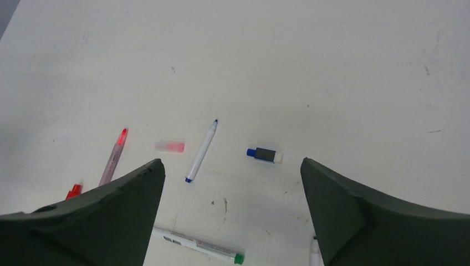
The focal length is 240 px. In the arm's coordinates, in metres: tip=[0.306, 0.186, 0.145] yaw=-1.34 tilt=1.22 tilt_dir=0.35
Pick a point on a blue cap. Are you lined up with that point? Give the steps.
Blue cap: pixel (250, 152)
Going straight down, the gripper lands at: (270, 186)
Error right in the picture ~ -0.020 m
Error up in the picture ~ 0.040 m
Picture right, in the arm's axes = (cos(yaw), sin(yaw)) = (cos(-1.34), sin(-1.34)) = (0.229, -0.973)
Picture up, in the arm's axes = (-sin(yaw), cos(yaw)) = (0.973, 0.229)
Move = error right * picture right + error up * picture up = -0.020 * (0.229, -0.973) + 0.040 * (0.973, 0.229) = (0.034, 0.029) m
Goal = tip + move = (0.306, 0.186) + (0.034, 0.029) = (0.340, 0.215) m
Distance to move = sqrt(0.034**2 + 0.029**2) = 0.045 m
Lined up (within 0.02 m)? 0.045 >= 0.02, so no
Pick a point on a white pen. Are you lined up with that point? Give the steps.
White pen: pixel (204, 146)
Going straight down, the gripper lands at: (270, 186)
Error right in the picture ~ -0.080 m
Error up in the picture ~ 0.052 m
Picture right, in the arm's axes = (cos(yaw), sin(yaw)) = (cos(-1.34), sin(-1.34)) = (0.229, -0.973)
Picture up, in the arm's axes = (-sin(yaw), cos(yaw)) = (0.973, 0.229)
Move = error right * picture right + error up * picture up = -0.080 * (0.229, -0.973) + 0.052 * (0.973, 0.229) = (0.032, 0.090) m
Goal = tip + move = (0.306, 0.186) + (0.032, 0.090) = (0.338, 0.276) m
Distance to move = sqrt(0.032**2 + 0.090**2) = 0.096 m
Lined up (within 0.02 m)? 0.096 >= 0.02, so no
